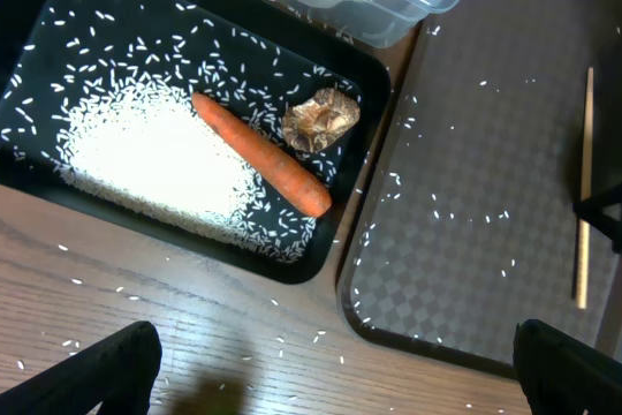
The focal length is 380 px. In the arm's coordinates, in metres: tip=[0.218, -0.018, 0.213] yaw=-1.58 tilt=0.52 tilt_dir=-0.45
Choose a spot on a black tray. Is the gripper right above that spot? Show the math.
Black tray: at (1, 30)
Where the gripper would land: (273, 250)
Gap right in the image ~ -0.186 m
Gap up in the image ~ 0.154 m
Image right, in the arm's axes = (cos(yaw), sin(yaw)) = (cos(-1.58), sin(-1.58)) = (-0.009, -1.000)
Image up, in the arm's axes = (-sin(yaw), cos(yaw)) = (1.000, -0.009)
Move = gap right * image right + gap up * image up = -0.186 * (-0.009, -1.000) + 0.154 * (1.000, -0.009) = (0.156, 0.185) m
Target = tip + move = (0.218, -0.018) + (0.156, 0.185) = (0.374, 0.167) m
Length of the move = sqrt(0.156**2 + 0.185**2) = 0.242 m
Lined up (within 0.02 m)? 0.242 >= 0.02, so no
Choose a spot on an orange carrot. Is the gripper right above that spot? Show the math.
Orange carrot: at (293, 180)
Where the gripper would land: (273, 250)
Gap right in the image ~ 0.013 m
Gap up in the image ~ 0.056 m
Image right, in the arm's axes = (cos(yaw), sin(yaw)) = (cos(-1.58), sin(-1.58)) = (-0.009, -1.000)
Image up, in the arm's axes = (-sin(yaw), cos(yaw)) = (1.000, -0.009)
Move = gap right * image right + gap up * image up = 0.013 * (-0.009, -1.000) + 0.056 * (1.000, -0.009) = (0.056, -0.014) m
Target = tip + move = (0.218, -0.018) + (0.056, -0.014) = (0.274, -0.032) m
Length of the move = sqrt(0.056**2 + (-0.014)**2) = 0.058 m
Lined up (within 0.02 m)? 0.058 >= 0.02, so no
